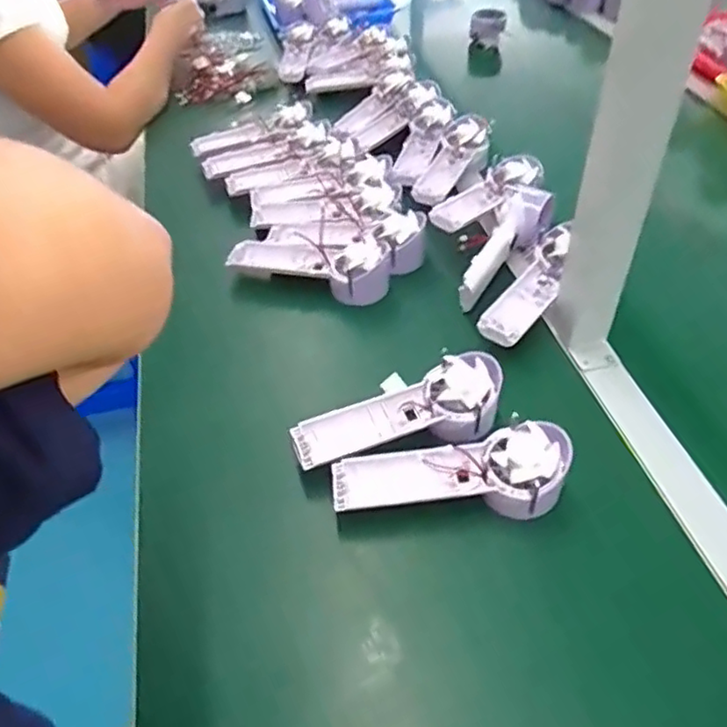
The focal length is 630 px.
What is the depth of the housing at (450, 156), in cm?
80.5
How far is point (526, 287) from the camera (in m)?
0.606
